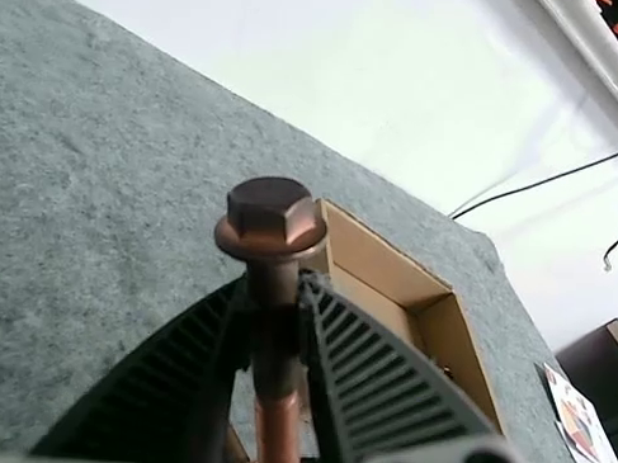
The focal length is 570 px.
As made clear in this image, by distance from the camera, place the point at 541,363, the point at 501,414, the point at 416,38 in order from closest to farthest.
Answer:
the point at 501,414 → the point at 416,38 → the point at 541,363

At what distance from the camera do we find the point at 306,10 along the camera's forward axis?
482 millimetres

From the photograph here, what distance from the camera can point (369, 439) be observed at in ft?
0.270

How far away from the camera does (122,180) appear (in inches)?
12.75

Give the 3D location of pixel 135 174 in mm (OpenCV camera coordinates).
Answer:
(-104, -34, 337)

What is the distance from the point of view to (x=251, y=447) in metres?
0.270

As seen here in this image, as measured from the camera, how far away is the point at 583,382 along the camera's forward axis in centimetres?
116.6

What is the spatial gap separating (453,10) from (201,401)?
0.517 meters

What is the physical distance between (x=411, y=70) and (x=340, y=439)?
528 mm

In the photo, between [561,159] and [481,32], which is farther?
[561,159]

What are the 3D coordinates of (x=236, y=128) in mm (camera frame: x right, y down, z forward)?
(-60, -86, 472)

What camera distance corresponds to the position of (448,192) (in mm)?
736

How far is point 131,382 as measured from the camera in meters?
0.097

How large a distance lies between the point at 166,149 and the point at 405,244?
0.953 feet

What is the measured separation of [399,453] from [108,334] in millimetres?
200

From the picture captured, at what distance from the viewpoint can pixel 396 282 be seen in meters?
0.459

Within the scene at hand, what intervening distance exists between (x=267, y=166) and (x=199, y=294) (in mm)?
184

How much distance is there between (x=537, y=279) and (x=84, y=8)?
2.607 ft

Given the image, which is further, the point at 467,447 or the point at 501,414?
the point at 501,414

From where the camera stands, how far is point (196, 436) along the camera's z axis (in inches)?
3.40

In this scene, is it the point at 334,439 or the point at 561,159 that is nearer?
the point at 334,439

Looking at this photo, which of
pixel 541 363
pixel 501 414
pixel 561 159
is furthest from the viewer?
pixel 561 159

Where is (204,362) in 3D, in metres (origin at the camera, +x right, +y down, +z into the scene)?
(-0.018, 0.023, 0.102)
